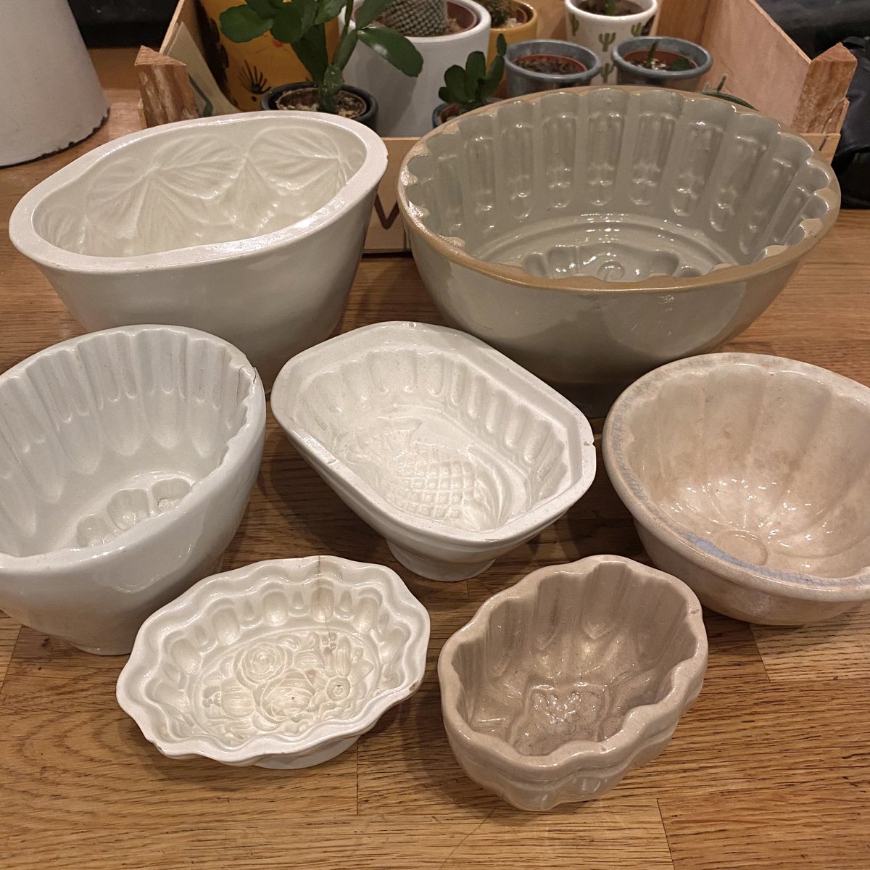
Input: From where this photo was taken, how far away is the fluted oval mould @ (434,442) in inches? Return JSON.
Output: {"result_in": 22.2}
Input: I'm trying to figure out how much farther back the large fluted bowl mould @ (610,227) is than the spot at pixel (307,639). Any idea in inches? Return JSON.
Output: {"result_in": 6.6}
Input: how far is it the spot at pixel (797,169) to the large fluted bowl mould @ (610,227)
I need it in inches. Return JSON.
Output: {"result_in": 4.2}
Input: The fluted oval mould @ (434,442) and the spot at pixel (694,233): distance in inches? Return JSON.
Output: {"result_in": 8.0}
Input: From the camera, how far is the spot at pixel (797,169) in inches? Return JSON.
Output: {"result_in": 23.9}
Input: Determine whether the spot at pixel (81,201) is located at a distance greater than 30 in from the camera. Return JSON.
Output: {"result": false}
